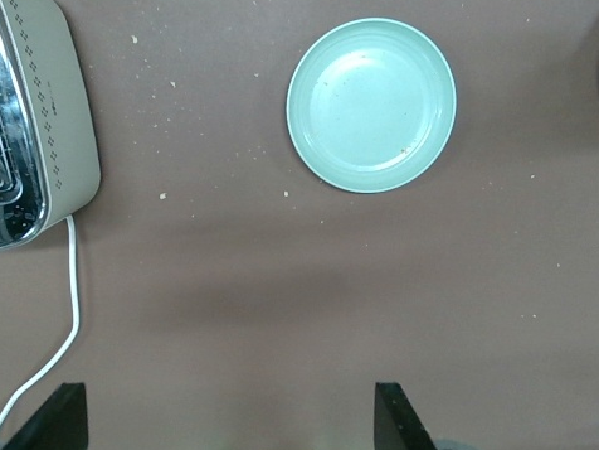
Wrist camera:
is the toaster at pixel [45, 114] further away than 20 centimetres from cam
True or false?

true

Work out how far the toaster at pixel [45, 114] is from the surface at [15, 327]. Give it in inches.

Close to 13.1 inches.

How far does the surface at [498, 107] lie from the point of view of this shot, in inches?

23.8 inches, roughly.

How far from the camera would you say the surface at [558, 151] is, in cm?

Close to 62.6 centimetres.

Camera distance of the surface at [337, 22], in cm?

Roughly 55.7 centimetres.

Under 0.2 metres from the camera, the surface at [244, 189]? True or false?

false

